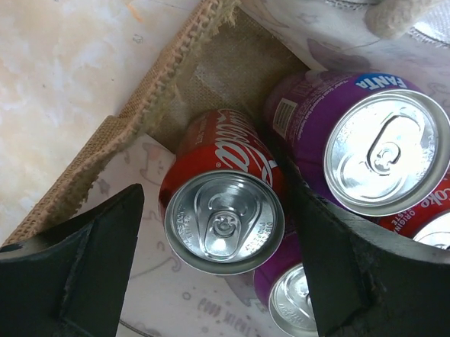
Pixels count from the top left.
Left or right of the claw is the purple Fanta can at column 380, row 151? right
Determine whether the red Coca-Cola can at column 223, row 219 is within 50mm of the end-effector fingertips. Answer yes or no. Yes.
